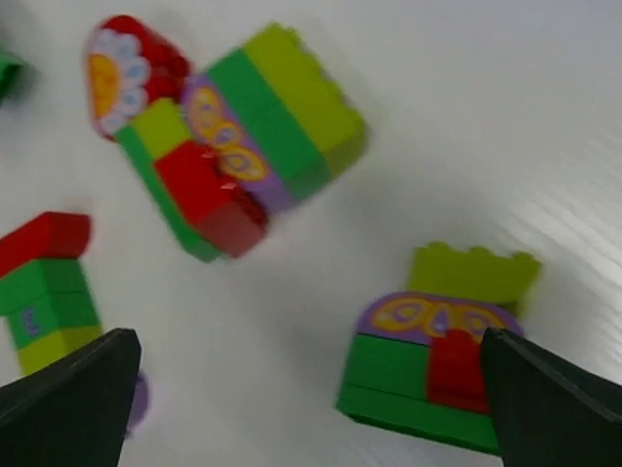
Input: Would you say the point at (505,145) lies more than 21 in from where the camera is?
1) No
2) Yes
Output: 1)
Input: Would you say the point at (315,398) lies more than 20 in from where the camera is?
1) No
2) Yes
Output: 1)
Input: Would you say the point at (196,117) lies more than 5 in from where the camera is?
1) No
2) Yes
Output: 2)
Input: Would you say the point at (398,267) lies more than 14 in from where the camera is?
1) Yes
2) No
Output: 2)
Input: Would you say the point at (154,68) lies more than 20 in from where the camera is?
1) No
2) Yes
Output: 1)
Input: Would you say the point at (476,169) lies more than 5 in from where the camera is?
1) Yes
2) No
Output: 1)
